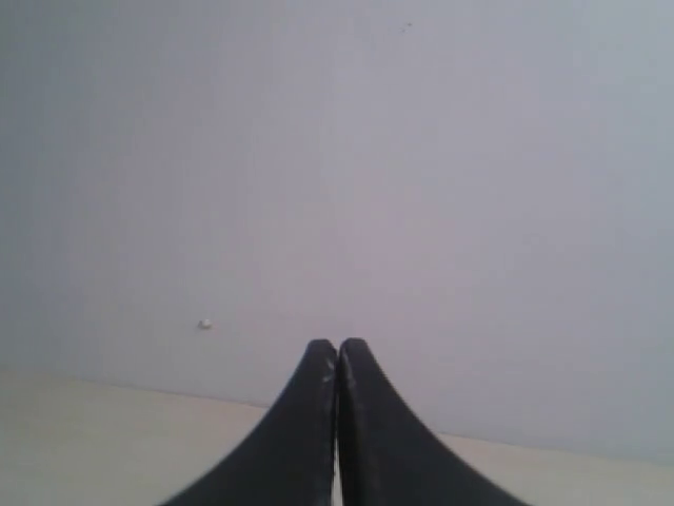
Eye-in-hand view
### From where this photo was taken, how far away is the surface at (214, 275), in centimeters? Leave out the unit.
77.2

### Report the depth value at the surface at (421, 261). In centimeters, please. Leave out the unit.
66.2

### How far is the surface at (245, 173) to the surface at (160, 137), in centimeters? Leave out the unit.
14.0

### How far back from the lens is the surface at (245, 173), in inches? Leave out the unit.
28.0

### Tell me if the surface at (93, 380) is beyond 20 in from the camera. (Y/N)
Y.

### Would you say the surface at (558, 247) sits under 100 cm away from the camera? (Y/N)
Y.

